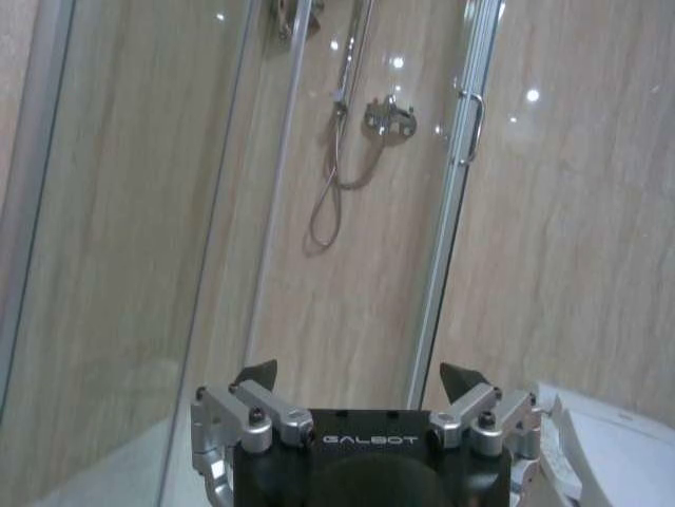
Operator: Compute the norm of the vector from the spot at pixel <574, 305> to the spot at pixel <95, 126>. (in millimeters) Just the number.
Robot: 1590
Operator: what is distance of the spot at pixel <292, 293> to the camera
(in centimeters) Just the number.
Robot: 145.7
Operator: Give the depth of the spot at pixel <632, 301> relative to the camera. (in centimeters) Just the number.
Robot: 129.3
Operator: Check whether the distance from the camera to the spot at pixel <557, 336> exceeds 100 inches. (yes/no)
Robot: No
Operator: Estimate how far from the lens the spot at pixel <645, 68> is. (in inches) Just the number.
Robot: 51.2
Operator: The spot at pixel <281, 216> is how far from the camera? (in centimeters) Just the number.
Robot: 147.1
